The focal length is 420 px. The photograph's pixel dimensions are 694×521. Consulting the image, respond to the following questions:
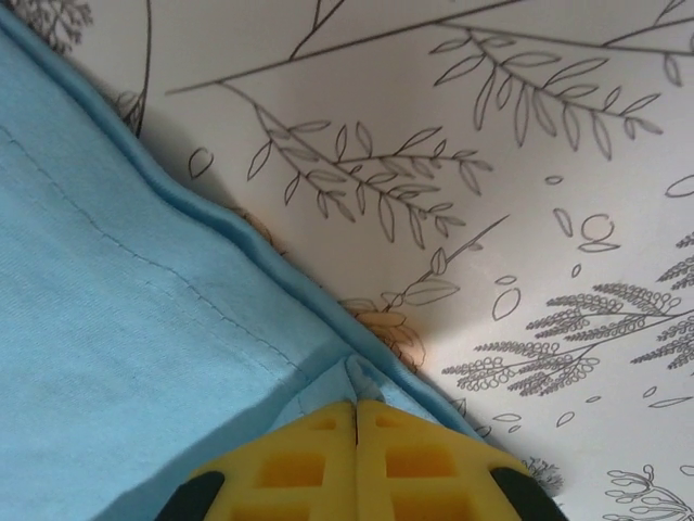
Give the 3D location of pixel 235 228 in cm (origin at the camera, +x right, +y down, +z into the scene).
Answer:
(-2.4, -0.7, 8.7)

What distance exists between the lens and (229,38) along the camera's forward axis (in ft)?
0.23

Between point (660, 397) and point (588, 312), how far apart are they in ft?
0.11

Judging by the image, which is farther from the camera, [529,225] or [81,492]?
[81,492]

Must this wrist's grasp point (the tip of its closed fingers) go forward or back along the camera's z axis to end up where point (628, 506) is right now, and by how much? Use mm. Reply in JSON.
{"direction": "forward", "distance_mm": 28}

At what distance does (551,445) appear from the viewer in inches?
4.42

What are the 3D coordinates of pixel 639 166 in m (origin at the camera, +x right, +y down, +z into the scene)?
(0.052, -0.017, 0.075)

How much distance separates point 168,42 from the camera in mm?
73

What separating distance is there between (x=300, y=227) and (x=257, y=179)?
1.3 centimetres

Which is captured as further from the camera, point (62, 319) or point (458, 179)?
point (62, 319)

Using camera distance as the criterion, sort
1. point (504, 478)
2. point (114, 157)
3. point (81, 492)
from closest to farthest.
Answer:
point (504, 478)
point (114, 157)
point (81, 492)

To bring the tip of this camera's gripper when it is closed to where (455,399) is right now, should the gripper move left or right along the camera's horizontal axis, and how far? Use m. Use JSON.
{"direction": "right", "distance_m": 0.026}

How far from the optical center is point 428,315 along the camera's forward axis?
0.10 meters

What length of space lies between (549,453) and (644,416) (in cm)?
2.5

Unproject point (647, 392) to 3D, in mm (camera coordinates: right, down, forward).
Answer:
(71, 32, 100)

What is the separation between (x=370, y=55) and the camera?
7.1 cm

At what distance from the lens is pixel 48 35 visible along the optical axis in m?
0.07

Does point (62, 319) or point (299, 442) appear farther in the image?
point (62, 319)

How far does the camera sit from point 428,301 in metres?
0.09

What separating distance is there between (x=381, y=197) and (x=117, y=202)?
5.3 cm

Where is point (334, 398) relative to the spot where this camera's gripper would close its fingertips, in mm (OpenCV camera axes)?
(-5, -4, 3)

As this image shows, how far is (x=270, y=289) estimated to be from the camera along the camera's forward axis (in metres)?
0.09

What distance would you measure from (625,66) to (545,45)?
1.3 cm

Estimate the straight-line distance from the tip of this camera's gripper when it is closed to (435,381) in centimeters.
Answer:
2.4

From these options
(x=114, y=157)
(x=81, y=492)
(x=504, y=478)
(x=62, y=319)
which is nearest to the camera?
(x=504, y=478)

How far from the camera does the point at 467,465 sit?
64mm

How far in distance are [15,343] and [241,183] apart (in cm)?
7.6
